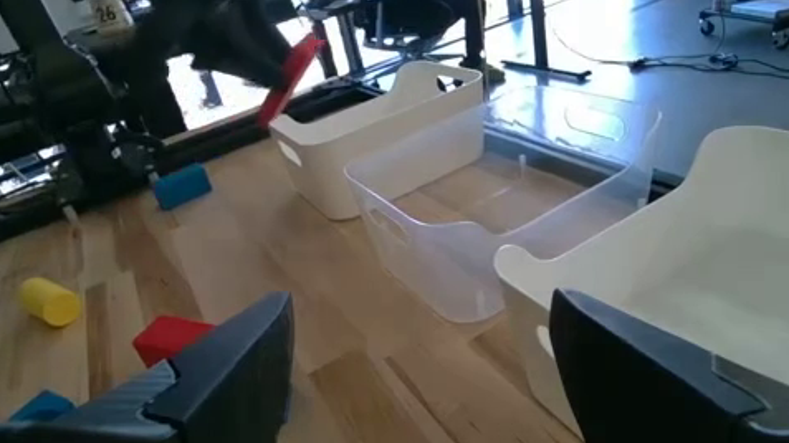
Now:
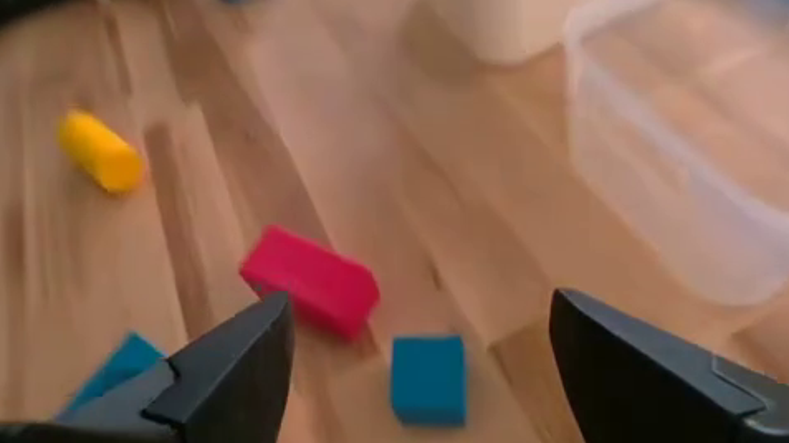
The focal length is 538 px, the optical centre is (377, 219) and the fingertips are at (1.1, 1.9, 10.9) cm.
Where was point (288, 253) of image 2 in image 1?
[170, 328]
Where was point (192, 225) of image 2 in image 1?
[110, 340]
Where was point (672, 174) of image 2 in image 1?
[399, 229]
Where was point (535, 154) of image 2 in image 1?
[358, 263]
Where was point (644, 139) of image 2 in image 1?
[386, 214]
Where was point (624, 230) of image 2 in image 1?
[410, 296]
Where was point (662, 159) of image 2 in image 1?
[393, 222]
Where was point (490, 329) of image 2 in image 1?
[311, 363]
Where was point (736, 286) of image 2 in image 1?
[468, 306]
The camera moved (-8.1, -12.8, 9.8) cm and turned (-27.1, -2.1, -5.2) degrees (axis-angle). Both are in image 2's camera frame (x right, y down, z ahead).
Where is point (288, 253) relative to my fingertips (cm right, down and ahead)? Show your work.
Same point in image 1: (170, 328)
Lens distortion: small
Corrected for the turn = (170, 328) rotated by (27.1, 2.1, 5.2) degrees = (190, 50)
Parallax in y = 50 - 253 = -203 px
Pixels from centre = 50 - 219 = -169 px
Depth = (focal length * move down - pixels from centre * move ahead) / parallax = (538 * (-12.8) - (-169) * 9.8) / (-203) = (-6886.4 - (-1656.2)) / (-203) = -5230.2 / (-203) = 25.8 cm
Right of the camera = (x - centre x) * depth / focal length = (288 - 377) * 25.8 / 538 = -4.3 cm
Down from the camera = (y - centre y) * depth / focal length = (253 - 219) * 25.8 / 538 = 1.6 cm
From the fingertips = (right, down, depth) - fingertips = (-4.3, 1.6, 25.8) - (1.1, 1.9, 10.9) = (-5.4, -0.3, 14.9) cm
Would closing now pinch that exact spot? no
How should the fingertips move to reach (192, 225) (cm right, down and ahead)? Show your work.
Same point in image 1: (110, 340)
Lens distortion: small
Corrected for the turn = (110, 340) rotated by (27.1, 2.1, 5.2) degrees = (132, 57)
Parallax in y = 57 - 225 = -168 px
Pixels from centre = 57 - 219 = -162 px
Depth = (focal length * move down - pixels from centre * move ahead) / parallax = (538 * (-12.8) - (-162) * 9.8) / (-168) = (-6886.4 - (-1587.6)) / (-168) = -5298.8 / (-168) = 31.5 cm
Right of the camera = (x - centre x) * depth / focal length = (192 - 377) * 31.5 / 538 = -10.8 cm
Down from the camera = (y - centre y) * depth / focal length = (225 - 219) * 31.5 / 538 = 0.4 cm
From the fingertips = (right, down, depth) - fingertips = (-10.8, 0.4, 31.5) - (1.1, 1.9, 10.9) = (-11.9, -1.5, 20.6) cm
Would closing now pinch that exact spot? no
